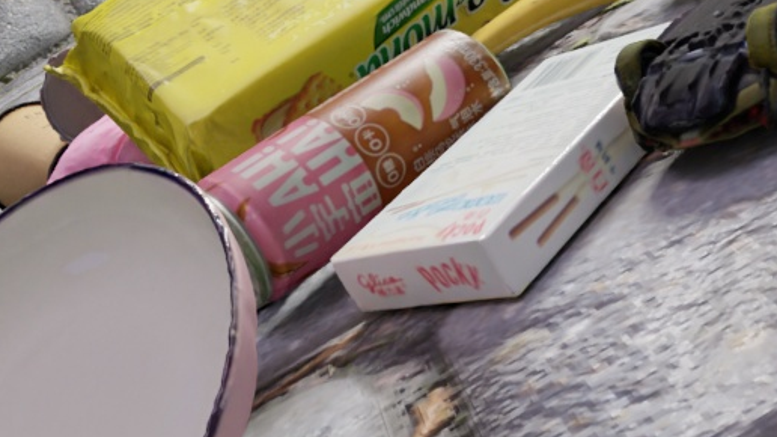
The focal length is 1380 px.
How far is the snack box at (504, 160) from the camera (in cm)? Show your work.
Edges: (359, 309), (663, 25)
Real size ≈ 16.0 cm
Size in the image = √((663 - 359)² + (309 - 25)²) = 416 px
Distance from the camera = focal length · real size / size in the image = 1380 · 16.0 / 416 = 53.1 cm
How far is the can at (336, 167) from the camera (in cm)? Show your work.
Edges: (238, 241), (505, 70)
Real size ≈ 13.4 cm
Size in the image = √((505 - 238)² + (241 - 70)²) = 317 px
Distance from the camera = focal length · real size / size in the image = 1380 · 13.4 / 317 = 58.3 cm
